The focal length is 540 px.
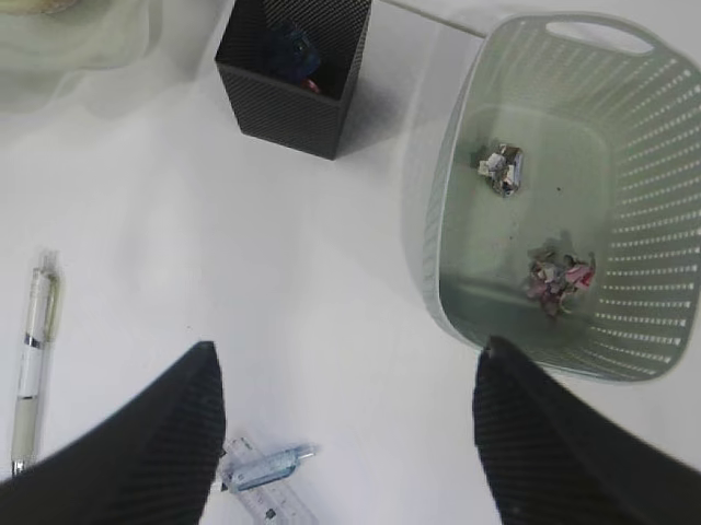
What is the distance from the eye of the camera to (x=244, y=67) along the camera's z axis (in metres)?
0.33

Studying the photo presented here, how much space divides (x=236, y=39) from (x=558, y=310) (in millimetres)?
273

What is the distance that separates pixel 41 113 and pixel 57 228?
0.08 meters

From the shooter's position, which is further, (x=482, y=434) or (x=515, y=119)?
(x=515, y=119)

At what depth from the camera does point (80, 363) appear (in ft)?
1.18

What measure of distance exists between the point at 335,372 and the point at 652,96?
0.928 feet

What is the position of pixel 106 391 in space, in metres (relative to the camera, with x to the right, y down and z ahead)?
(-0.162, 0.099, 0.358)

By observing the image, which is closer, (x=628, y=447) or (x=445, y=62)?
(x=628, y=447)

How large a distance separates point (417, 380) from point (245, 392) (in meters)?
0.12

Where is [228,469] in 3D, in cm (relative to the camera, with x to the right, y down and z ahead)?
(-8.0, 14.8, 35.0)

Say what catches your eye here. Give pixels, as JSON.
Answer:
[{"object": "black mesh square cup", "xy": [294, 77]}]

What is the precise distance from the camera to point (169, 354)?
1.197 feet

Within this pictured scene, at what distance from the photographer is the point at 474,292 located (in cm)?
38.4

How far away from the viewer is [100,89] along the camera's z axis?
0.39 m

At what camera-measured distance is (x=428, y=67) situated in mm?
413

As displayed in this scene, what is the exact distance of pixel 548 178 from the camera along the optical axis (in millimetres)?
402

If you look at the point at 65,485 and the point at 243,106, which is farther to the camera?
the point at 243,106

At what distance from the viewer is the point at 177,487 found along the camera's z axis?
0.09m
